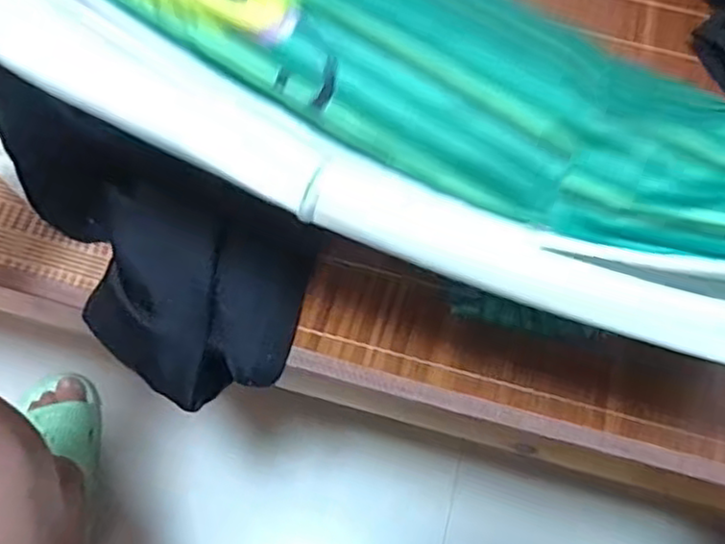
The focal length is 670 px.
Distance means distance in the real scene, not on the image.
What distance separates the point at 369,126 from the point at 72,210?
0.276 metres

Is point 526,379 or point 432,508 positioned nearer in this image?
point 526,379

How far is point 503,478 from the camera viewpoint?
2.645ft

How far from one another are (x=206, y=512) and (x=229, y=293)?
0.476 m

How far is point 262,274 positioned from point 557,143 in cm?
24.1

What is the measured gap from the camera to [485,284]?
0.320 m

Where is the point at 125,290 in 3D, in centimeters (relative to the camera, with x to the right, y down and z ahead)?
(-15.9, 1.2, 46.8)

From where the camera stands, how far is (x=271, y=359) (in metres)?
0.474

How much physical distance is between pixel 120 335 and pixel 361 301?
16.5 cm

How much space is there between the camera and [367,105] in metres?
0.304

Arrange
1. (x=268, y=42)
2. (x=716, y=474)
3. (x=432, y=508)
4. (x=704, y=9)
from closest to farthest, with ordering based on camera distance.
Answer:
1. (x=268, y=42)
2. (x=716, y=474)
3. (x=704, y=9)
4. (x=432, y=508)

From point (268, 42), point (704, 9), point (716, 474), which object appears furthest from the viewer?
point (704, 9)

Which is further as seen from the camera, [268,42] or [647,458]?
[647,458]

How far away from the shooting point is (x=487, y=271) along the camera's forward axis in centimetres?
32.0

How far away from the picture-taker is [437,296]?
0.476m

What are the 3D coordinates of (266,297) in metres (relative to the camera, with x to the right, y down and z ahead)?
(-0.066, 0.017, 0.477)

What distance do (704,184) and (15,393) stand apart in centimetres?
83.1

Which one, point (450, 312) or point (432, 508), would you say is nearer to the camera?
point (450, 312)

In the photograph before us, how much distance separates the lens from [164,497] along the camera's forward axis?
848mm

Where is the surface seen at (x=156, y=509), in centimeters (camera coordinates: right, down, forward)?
(-24.7, 28.7, 84.5)

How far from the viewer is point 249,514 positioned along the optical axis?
33.52 inches

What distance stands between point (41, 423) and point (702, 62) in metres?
0.809

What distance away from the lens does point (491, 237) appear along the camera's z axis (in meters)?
0.318
